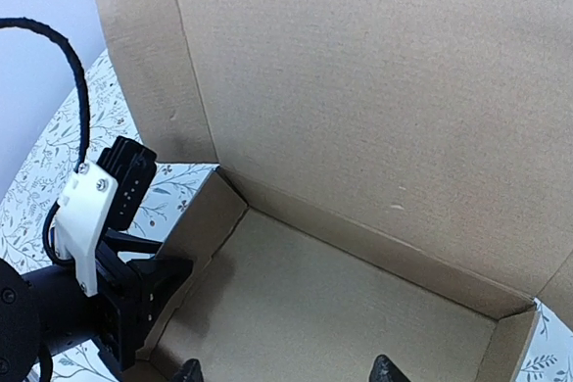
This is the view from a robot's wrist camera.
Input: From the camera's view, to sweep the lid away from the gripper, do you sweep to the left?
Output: no
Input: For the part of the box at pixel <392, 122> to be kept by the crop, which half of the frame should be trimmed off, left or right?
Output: left
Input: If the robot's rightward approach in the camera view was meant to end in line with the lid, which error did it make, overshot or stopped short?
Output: stopped short
